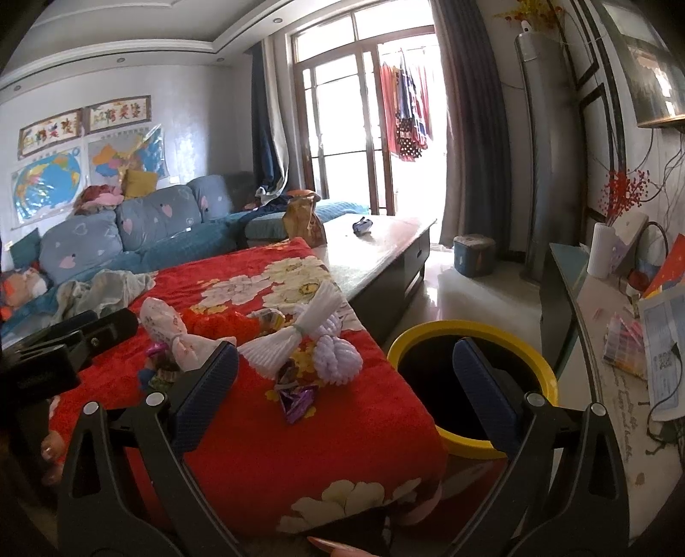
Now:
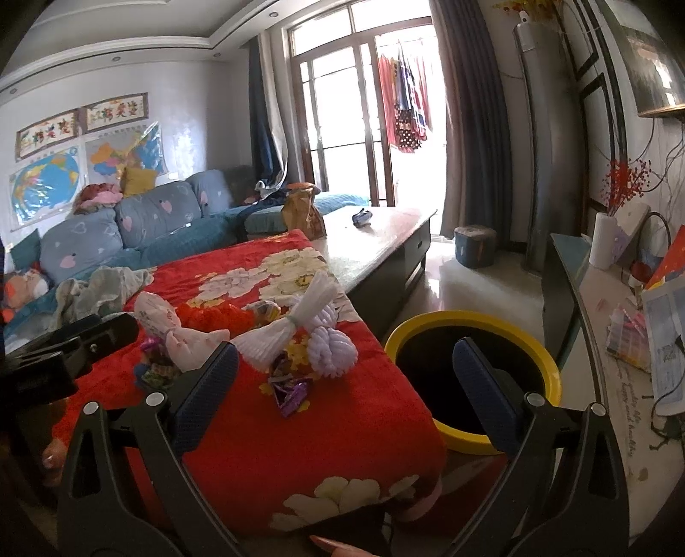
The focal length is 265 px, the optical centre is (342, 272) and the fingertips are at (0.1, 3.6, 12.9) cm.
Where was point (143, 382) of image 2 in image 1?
[149, 387]
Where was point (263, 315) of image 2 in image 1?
[268, 322]
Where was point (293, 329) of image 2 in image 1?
[299, 338]
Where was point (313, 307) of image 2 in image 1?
[318, 317]
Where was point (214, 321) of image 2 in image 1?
[220, 328]
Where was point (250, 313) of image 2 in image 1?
[255, 320]
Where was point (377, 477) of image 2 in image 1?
[381, 481]
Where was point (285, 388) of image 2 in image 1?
[291, 395]
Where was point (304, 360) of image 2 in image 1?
[309, 367]
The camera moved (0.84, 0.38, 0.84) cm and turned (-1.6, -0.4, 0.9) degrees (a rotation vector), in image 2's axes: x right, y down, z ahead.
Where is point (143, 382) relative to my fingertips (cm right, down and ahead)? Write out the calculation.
In image 1: (149, 387)
Lens distortion: too large to triangulate
Depth ≈ 20.4 cm
Right of the camera ≈ -21.1 cm
Down from the camera ≈ 11.7 cm
From the fingertips = (right, down, depth) - fingertips = (-21.1, 11.7, 20.4) - (0.1, 3.6, 12.9) = (-21.2, 8.1, 7.5) cm
Would the fingertips close on that exact spot? no
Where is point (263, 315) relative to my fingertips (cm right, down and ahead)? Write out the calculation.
In image 1: (268, 322)
Lens distortion: small
With the camera's turn undone = (268, 322) rotated by (1.6, 0.4, -0.9) degrees = (271, 315)
Parallax in x = 271 - 263 = 8 px, too small to triangulate
Depth ≈ 36.5 cm
Right of the camera ≈ -11.2 cm
Down from the camera ≈ 6.0 cm
From the fingertips = (right, down, depth) - fingertips = (-11.2, 6.0, 36.5) - (0.1, 3.6, 12.9) = (-11.3, 2.4, 23.6) cm
Would the fingertips close on that exact spot? no
